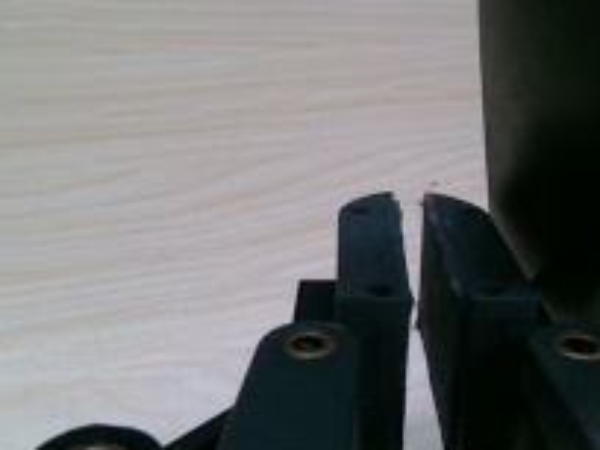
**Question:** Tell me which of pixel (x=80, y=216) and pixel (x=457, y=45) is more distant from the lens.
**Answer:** pixel (x=457, y=45)

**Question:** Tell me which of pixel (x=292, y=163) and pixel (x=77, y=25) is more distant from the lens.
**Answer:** pixel (x=77, y=25)

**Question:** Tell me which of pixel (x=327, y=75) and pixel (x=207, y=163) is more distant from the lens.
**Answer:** pixel (x=327, y=75)

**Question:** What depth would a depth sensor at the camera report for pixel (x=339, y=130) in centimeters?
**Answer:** 38.0

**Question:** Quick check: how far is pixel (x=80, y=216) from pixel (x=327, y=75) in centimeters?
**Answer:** 18.9

